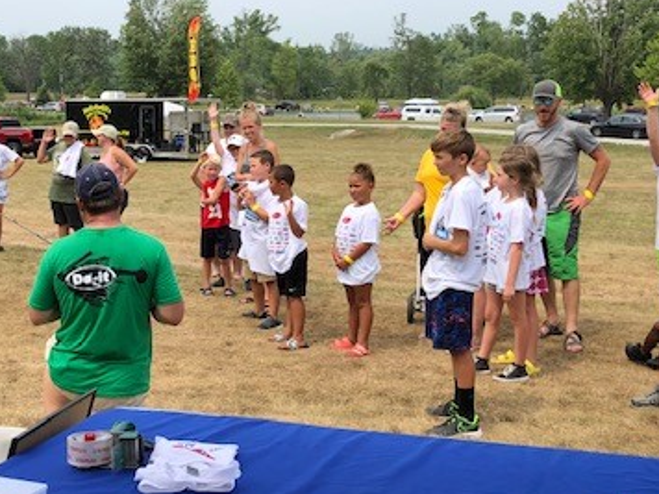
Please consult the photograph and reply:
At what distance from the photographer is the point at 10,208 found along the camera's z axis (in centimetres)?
1548

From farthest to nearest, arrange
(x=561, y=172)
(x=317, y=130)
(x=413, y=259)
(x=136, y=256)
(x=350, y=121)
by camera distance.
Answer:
(x=350, y=121), (x=317, y=130), (x=413, y=259), (x=561, y=172), (x=136, y=256)

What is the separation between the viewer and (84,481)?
2392mm

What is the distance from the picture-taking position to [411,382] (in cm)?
613

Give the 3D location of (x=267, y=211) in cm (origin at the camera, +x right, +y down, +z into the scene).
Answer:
(-49, -28, 694)

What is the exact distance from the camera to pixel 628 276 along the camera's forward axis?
1012cm

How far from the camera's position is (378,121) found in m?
57.3

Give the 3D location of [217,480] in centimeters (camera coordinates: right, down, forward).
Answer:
(-30, 62, 235)

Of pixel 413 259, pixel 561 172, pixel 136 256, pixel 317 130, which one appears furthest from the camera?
pixel 317 130

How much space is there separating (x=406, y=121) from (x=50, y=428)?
54.9 meters

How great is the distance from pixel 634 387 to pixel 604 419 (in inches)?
28.8

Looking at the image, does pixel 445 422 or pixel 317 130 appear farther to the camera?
pixel 317 130

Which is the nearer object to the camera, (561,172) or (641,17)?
(561,172)

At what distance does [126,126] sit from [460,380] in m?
27.3

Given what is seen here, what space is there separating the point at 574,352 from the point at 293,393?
2.30 metres

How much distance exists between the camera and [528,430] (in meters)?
5.28

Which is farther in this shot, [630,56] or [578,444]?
[630,56]

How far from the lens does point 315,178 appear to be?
22.4 metres

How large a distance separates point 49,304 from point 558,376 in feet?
13.3

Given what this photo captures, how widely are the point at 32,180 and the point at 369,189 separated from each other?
16.6m

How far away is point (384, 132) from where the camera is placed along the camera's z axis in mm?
44080

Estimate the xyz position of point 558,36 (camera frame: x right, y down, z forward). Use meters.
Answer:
(13.53, -12.64, 53.60)

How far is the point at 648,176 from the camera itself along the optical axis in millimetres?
22708
